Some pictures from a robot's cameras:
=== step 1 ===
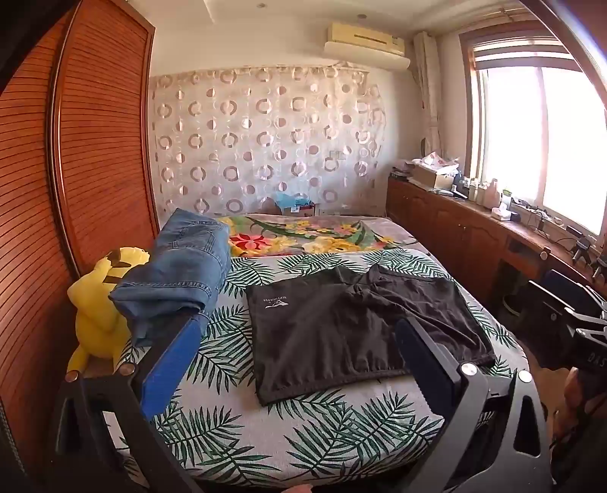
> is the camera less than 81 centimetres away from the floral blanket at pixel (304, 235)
nope
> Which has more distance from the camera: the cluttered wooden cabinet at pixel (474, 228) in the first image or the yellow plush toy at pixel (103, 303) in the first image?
the cluttered wooden cabinet
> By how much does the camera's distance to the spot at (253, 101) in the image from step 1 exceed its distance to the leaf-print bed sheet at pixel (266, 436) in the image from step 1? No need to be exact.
152 centimetres
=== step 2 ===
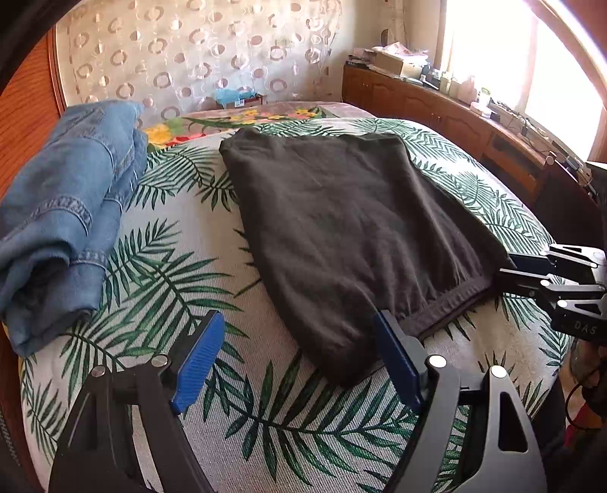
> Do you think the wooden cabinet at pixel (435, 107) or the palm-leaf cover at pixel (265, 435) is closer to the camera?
the palm-leaf cover
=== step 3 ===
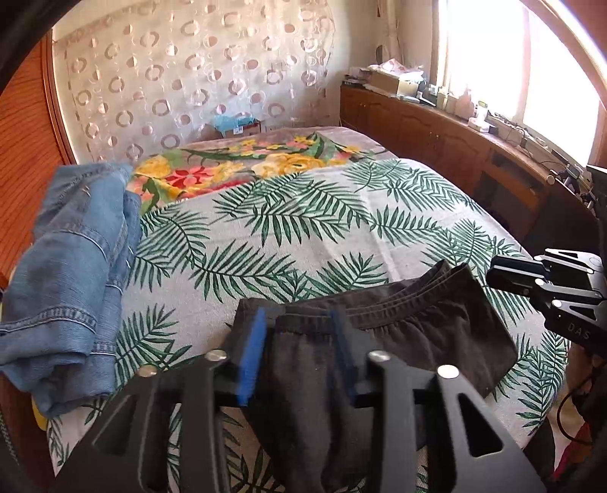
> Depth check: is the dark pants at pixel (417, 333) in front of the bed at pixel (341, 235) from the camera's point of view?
yep
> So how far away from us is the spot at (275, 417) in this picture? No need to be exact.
11 centimetres
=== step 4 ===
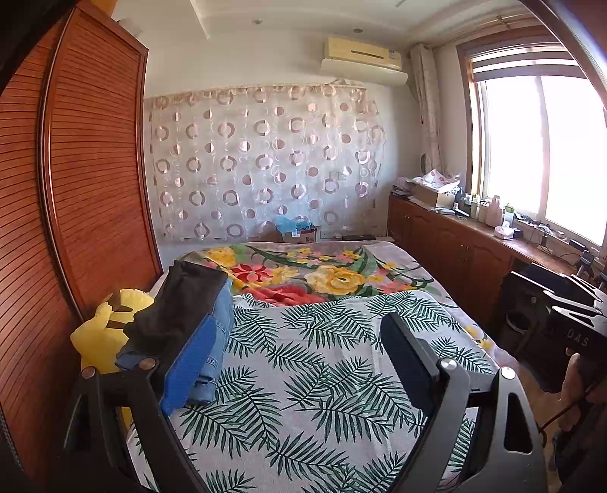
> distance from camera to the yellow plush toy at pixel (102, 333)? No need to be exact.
43 centimetres
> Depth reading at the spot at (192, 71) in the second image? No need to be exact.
122 centimetres
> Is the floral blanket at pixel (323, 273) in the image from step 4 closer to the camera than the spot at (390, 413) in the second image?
nope
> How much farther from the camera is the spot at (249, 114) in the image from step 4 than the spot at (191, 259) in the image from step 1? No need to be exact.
141 centimetres
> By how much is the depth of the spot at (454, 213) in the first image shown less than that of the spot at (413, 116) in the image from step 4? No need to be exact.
53 centimetres
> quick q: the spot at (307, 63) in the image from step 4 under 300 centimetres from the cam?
yep
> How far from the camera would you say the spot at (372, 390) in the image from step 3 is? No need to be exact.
6 centimetres
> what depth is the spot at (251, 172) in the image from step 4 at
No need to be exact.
194 centimetres
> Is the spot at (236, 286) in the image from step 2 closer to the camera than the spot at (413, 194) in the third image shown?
yep
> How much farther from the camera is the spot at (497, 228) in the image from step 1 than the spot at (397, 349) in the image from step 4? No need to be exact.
91 centimetres
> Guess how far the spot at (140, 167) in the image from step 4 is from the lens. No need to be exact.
98 centimetres
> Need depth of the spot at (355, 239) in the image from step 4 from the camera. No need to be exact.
212 centimetres
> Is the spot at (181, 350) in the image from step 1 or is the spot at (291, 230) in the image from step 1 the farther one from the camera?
the spot at (291, 230) in the image from step 1
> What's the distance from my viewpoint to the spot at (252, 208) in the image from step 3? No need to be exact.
29 centimetres
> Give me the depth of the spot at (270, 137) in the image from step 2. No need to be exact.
24 centimetres
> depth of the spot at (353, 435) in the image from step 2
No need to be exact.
9 centimetres
